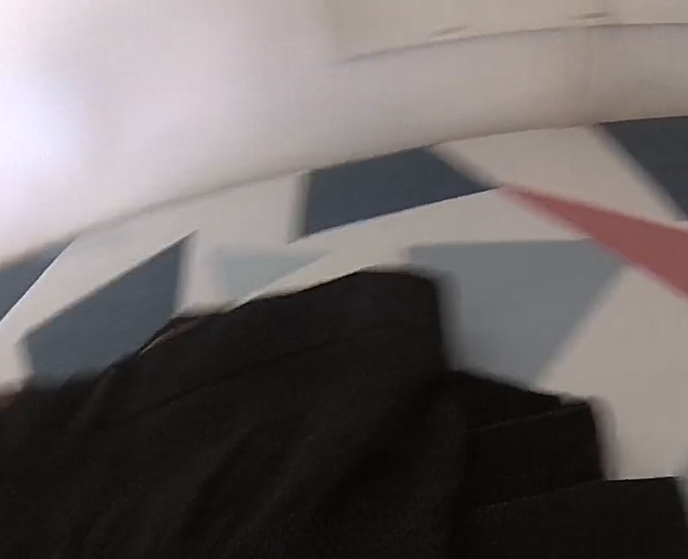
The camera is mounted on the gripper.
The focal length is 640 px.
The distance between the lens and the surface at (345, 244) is 12.7 in.
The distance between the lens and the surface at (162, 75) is 14.4 in.
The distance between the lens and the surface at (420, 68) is 14.7 in.
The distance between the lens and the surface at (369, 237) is 12.8 in.
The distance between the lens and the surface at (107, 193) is 15.9 in.
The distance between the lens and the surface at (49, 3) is 13.1 in.
